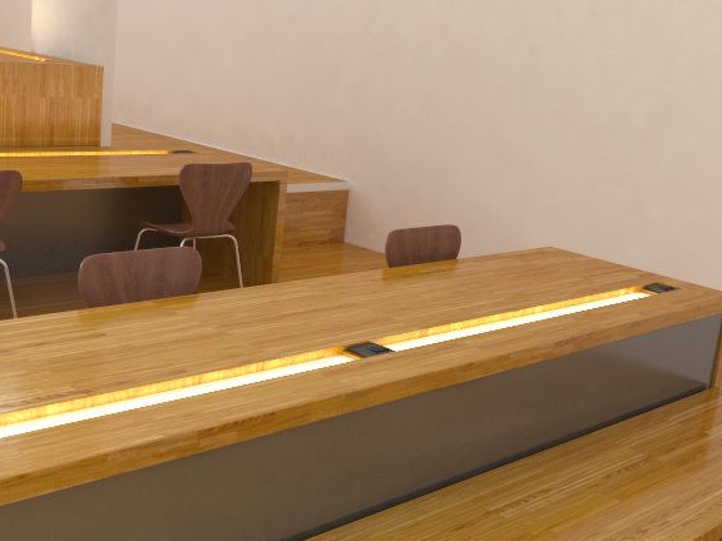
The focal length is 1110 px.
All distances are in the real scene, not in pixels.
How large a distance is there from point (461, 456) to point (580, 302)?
89cm

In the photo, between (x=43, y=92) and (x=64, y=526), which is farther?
(x=43, y=92)

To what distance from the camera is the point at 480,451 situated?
2.76 metres

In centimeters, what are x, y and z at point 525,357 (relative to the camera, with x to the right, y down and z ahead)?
(42, 22, 279)

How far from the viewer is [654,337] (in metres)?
3.32

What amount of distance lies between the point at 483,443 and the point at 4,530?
1.31 meters

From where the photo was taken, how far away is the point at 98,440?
1.94 metres

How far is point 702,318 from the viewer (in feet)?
11.6

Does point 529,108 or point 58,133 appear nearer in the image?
point 58,133

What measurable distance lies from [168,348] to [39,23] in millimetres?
3811

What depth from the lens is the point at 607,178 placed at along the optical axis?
5.57m

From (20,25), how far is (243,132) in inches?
106

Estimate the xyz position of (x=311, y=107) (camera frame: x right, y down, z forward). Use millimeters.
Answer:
(-307, -1017, 6975)

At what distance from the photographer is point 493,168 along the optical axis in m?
6.05

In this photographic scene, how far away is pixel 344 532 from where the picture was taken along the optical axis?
2.37 meters

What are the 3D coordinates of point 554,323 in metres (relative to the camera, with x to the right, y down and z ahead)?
(0.53, 0.15, 3.05)

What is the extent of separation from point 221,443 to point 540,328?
1178 millimetres

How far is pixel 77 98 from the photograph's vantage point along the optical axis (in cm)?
533

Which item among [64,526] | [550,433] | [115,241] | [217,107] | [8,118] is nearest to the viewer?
[64,526]

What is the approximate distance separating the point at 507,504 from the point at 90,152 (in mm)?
3297

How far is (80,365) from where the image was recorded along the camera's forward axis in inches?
90.9

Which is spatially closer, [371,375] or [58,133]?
[371,375]

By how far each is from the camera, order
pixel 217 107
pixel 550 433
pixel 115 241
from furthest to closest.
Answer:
pixel 217 107, pixel 115 241, pixel 550 433
